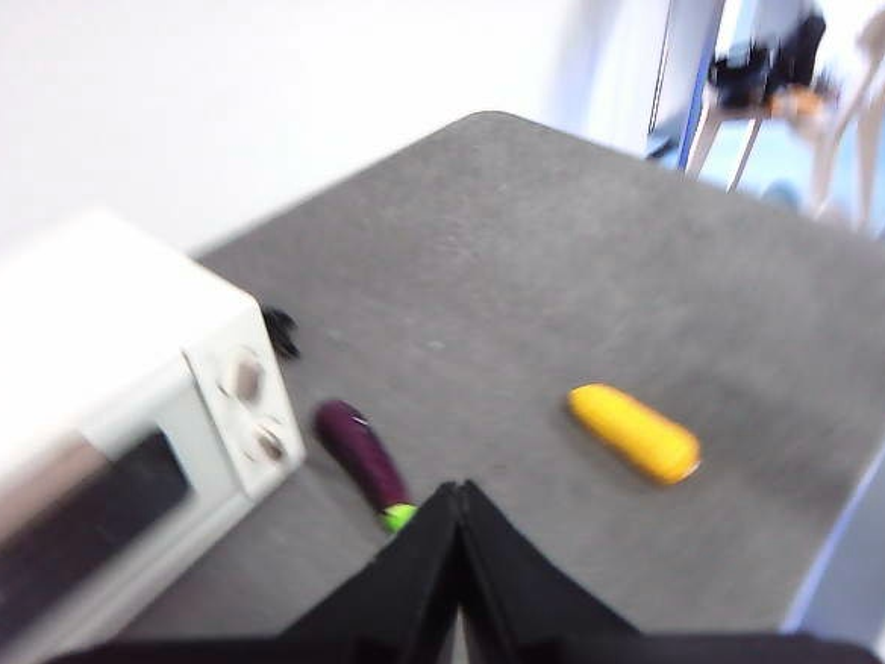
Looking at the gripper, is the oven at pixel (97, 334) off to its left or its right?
left

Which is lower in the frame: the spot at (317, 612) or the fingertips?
the spot at (317, 612)

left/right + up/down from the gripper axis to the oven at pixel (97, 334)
left: 0.242 metres and down: 0.072 metres

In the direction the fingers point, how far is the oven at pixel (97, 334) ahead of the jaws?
~0.337 metres

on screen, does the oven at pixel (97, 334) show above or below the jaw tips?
above

